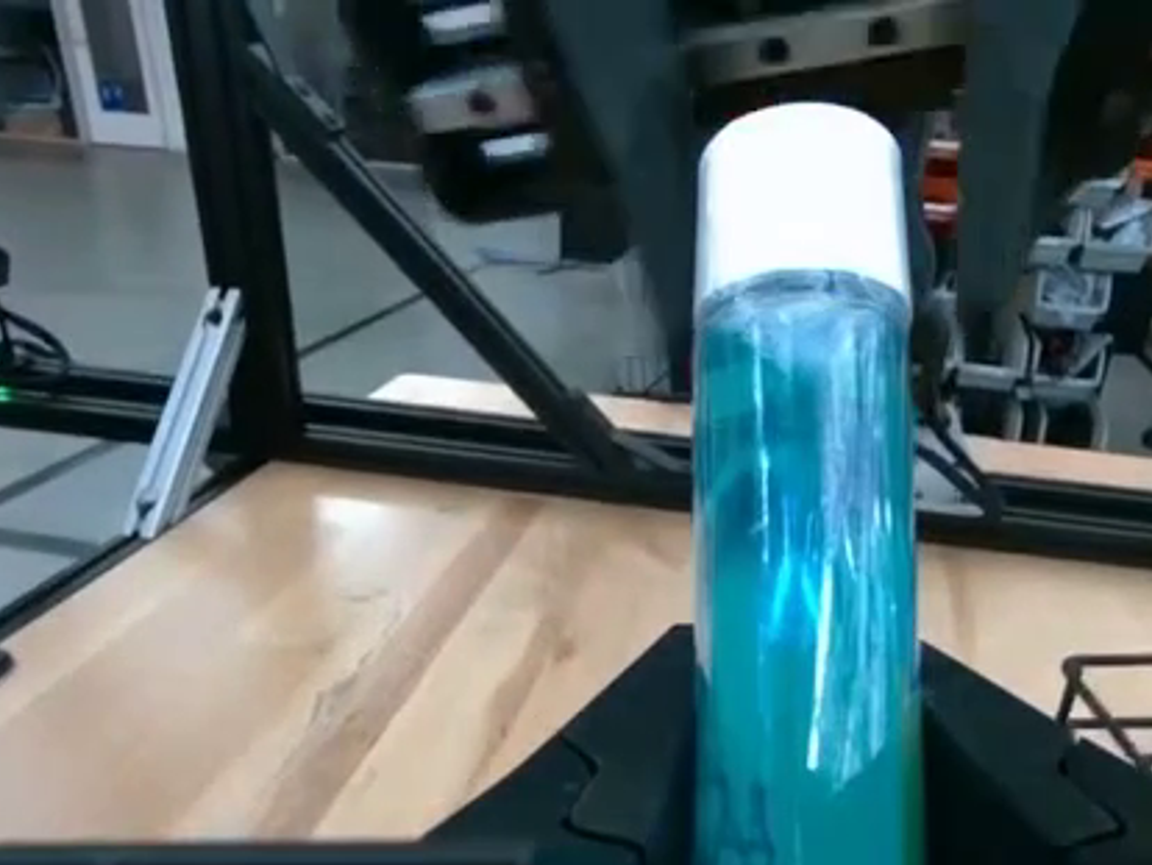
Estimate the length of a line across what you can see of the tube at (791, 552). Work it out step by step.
Physical size ≈ 1.9 cm
Edge pixels: (699, 552), (914, 552)
Apparent size = 914 - 699 = 215 px
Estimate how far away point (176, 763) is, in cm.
32.6
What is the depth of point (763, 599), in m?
0.075
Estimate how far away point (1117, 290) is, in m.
2.001
